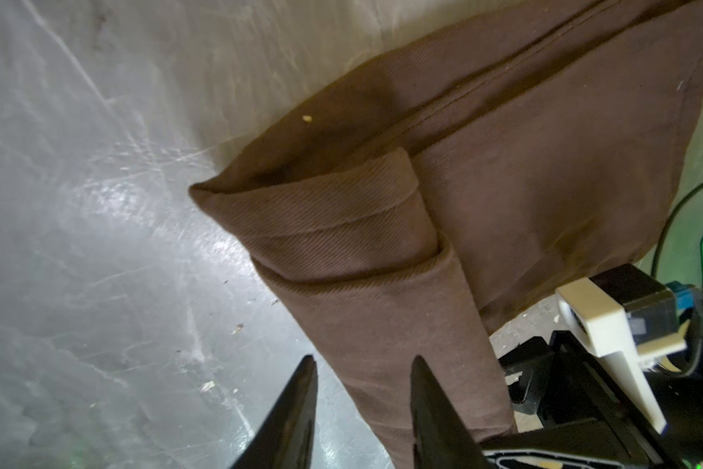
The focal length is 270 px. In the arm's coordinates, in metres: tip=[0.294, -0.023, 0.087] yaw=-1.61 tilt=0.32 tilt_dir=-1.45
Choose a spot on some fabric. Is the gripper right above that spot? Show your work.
Fabric: at (474, 174)
Where the gripper would land: (335, 301)
Error right in the image ≈ 0.101 m
Error up in the image ≈ 0.037 m
Image right, in the arm's axes = (cos(yaw), sin(yaw)) = (cos(-1.61), sin(-1.61)) = (-0.039, -0.999)
Image up, in the arm's axes = (-sin(yaw), cos(yaw)) = (0.999, -0.039)
Move = error right × image right + error up × image up = 0.101 × (-0.039, -0.999) + 0.037 × (0.999, -0.039) = (0.033, -0.102) m
Target = tip + move = (0.294, -0.023) + (0.033, -0.102) = (0.327, -0.125) m
Length of the move = √(0.033² + (-0.102)²) = 0.107 m
Lined up (within 0.02 m)? 0.107 ≥ 0.02, so no
